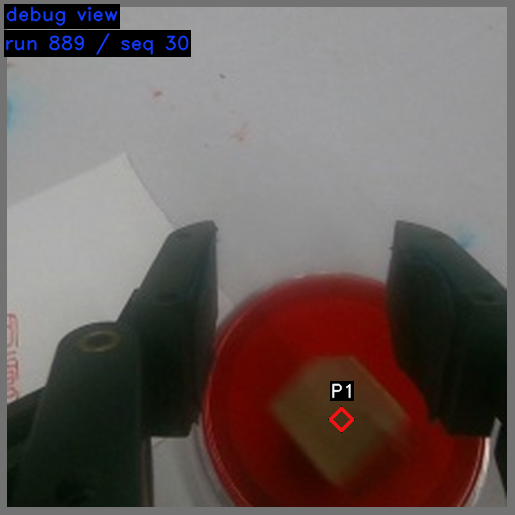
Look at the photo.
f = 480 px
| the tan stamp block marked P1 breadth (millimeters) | 29 |
